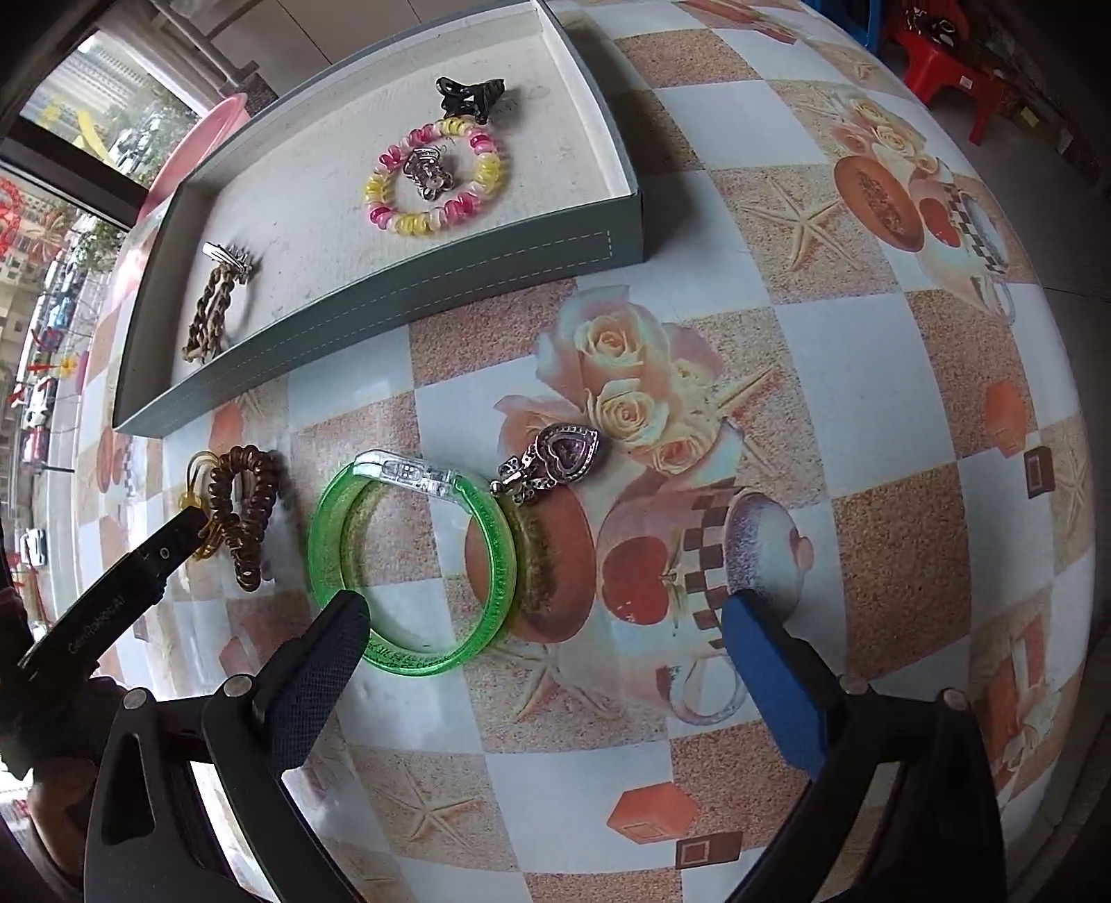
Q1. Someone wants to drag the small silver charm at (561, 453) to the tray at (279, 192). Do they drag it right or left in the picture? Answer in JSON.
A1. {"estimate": "left"}

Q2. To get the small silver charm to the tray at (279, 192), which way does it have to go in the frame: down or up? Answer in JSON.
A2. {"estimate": "up"}

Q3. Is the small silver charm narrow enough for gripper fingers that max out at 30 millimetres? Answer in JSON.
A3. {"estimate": true}

